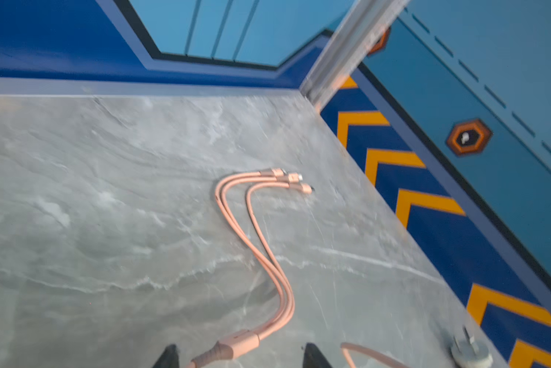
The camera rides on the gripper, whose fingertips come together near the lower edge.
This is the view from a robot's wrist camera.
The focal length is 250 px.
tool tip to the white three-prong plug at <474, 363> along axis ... 0.096 meters
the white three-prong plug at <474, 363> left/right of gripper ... right
